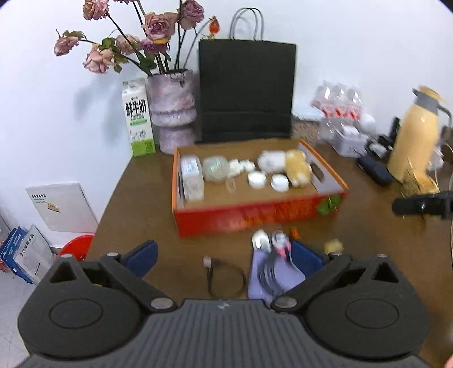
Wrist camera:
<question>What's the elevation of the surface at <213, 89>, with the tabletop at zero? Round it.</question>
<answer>The surface at <213, 89> is 7 inches above the tabletop.</answer>
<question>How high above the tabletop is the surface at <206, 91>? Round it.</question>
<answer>Measured up from the tabletop, the surface at <206, 91> is at 7 inches.</answer>
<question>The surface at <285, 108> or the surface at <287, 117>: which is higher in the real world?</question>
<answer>The one that's higher is the surface at <285, 108>.</answer>
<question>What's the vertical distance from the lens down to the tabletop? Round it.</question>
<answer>The lens's height over the tabletop is 12 inches.</answer>
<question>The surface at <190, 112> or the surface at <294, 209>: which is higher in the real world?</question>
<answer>The one that's higher is the surface at <190, 112>.</answer>
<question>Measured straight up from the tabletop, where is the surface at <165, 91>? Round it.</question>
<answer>The surface at <165, 91> is 8 inches above the tabletop.</answer>
